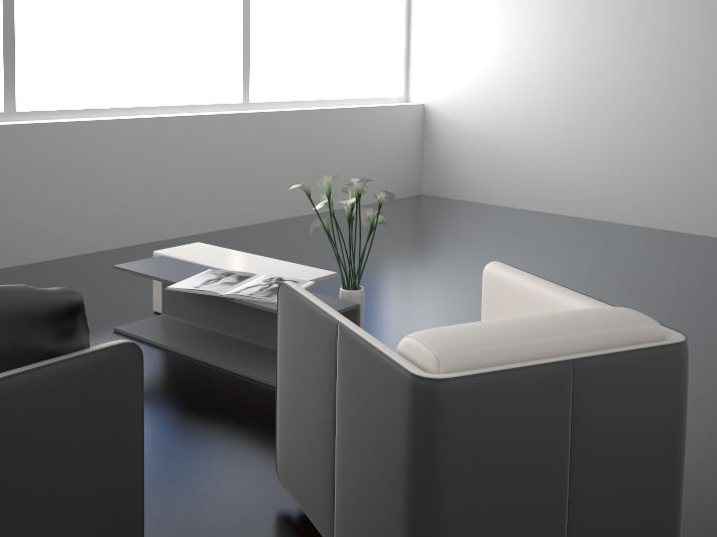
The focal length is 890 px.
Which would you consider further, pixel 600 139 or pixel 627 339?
pixel 600 139

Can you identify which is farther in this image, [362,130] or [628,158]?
[362,130]

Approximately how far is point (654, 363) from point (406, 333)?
2.26m

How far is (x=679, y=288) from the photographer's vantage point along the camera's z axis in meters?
5.24

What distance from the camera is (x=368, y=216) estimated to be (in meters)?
4.00

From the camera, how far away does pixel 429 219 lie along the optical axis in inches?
285

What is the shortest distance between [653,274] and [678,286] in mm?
287

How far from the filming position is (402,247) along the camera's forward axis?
20.3 ft

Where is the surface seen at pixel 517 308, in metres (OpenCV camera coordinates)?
(0.49, 0.12, 2.78)

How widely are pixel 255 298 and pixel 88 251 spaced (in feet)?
8.38

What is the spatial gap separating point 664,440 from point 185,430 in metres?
1.71

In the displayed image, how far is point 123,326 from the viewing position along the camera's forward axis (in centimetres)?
431

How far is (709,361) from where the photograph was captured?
13.2ft

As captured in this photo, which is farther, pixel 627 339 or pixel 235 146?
pixel 235 146

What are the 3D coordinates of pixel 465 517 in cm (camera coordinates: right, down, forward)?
(23, 52, 198)

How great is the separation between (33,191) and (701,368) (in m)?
3.91

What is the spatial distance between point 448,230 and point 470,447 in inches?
194

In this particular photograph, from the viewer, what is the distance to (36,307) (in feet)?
6.24

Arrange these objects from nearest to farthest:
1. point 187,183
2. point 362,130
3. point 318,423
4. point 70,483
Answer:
point 70,483 → point 318,423 → point 187,183 → point 362,130

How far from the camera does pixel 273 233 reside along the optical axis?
259 inches

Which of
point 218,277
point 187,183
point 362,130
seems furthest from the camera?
point 362,130

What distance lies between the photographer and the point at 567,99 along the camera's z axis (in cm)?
730

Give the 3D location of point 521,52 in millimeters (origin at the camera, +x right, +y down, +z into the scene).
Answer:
(1417, -1855, 7497)
